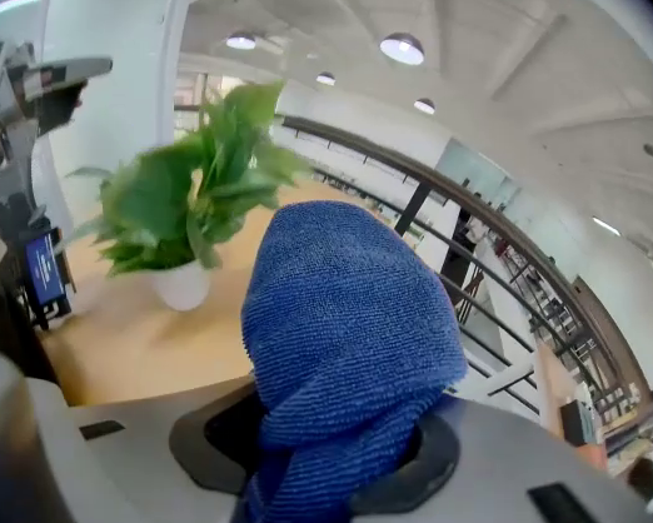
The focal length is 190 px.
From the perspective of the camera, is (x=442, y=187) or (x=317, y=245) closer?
(x=317, y=245)

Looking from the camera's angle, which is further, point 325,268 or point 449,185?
point 449,185

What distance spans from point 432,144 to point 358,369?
5.618 meters

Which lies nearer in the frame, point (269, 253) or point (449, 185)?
point (269, 253)

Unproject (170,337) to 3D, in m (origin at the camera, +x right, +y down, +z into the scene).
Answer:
(-0.222, 0.104, 0.208)

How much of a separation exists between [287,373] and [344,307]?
0.033 m

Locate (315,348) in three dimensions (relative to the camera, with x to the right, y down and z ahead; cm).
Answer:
(-0.4, 3.0, 6.2)

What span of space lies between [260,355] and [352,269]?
5.1 cm

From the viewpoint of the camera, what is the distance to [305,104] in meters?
4.747

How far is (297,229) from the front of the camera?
0.095 metres

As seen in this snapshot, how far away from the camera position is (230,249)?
37.3 centimetres

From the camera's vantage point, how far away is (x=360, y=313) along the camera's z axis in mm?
68

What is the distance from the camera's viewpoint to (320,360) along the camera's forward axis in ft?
0.200

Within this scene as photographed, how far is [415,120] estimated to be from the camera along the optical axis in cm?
392.0

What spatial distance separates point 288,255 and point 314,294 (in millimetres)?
23

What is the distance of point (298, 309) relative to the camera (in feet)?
0.226

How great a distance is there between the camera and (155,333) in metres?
0.202

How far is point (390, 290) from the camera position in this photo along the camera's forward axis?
0.074 m

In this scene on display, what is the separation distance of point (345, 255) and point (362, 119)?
19.329ft

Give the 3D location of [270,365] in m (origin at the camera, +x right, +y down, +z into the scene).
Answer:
(-0.021, 0.039, 0.063)

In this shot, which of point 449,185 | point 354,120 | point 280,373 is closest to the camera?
point 280,373

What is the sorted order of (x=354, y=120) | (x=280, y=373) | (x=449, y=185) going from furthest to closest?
1. (x=354, y=120)
2. (x=449, y=185)
3. (x=280, y=373)
